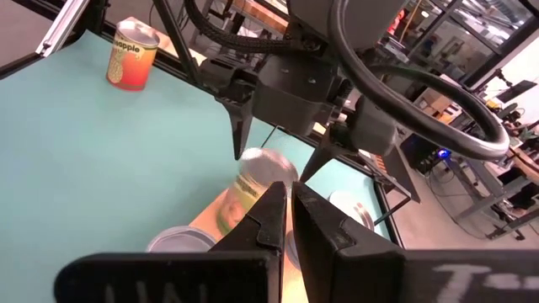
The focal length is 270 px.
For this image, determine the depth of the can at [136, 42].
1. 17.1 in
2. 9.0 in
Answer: 1
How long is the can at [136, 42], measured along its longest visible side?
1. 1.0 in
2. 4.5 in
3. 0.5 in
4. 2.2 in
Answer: 2
